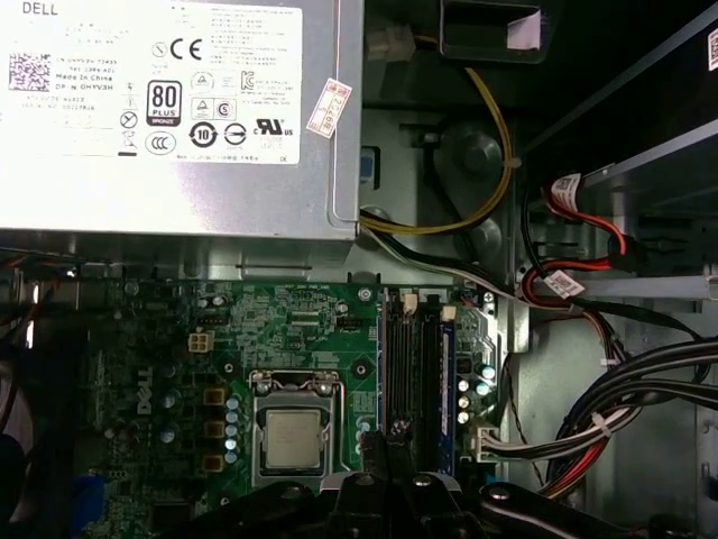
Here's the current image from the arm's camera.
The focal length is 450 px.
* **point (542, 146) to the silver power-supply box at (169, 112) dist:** 210 mm
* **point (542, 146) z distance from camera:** 253 mm
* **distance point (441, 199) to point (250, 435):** 178 mm
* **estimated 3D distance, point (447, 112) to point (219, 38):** 186 mm
